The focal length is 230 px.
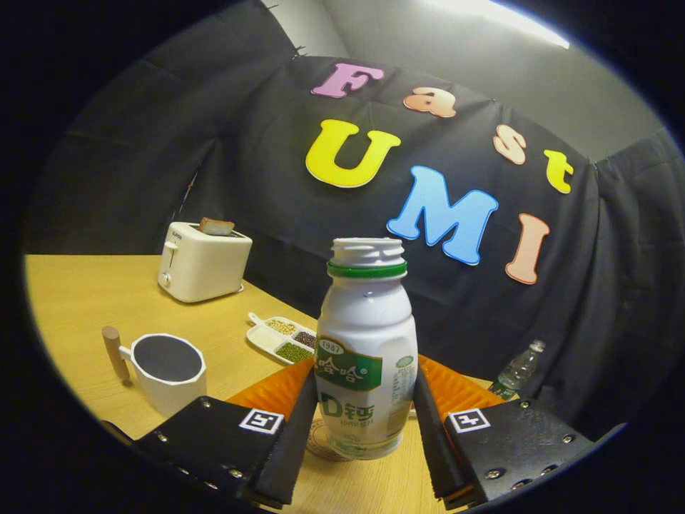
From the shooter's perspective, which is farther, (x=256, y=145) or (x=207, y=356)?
(x=256, y=145)

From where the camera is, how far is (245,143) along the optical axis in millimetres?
937

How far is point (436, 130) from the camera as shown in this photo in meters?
0.783

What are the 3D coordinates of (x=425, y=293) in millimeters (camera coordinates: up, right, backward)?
(-142, 284, -760)

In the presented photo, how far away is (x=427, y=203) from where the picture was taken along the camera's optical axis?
77.4 centimetres

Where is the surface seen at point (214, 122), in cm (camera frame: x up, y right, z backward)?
(88.0, -76.2, -96.6)

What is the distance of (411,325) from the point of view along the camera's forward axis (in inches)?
4.13

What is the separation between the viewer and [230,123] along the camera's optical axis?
980 millimetres

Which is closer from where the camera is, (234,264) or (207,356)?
(207,356)

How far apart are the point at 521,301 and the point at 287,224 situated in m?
0.962

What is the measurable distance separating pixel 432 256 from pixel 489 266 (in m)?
0.225

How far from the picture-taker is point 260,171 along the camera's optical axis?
0.903 metres

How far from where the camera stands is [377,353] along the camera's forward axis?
0.094 metres

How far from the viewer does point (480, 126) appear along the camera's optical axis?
0.751m

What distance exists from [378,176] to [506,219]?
1.717 feet

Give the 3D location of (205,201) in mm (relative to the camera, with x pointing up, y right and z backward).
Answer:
(306, -664, -955)

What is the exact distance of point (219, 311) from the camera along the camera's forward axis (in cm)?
51.5

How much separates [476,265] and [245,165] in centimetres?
106.5

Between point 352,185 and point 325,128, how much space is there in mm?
356

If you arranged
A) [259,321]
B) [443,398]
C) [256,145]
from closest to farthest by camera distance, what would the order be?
[443,398]
[259,321]
[256,145]

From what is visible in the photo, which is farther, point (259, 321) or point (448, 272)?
point (448, 272)

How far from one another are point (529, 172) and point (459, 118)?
413 mm

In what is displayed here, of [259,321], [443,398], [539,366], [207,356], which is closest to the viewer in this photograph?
[443,398]
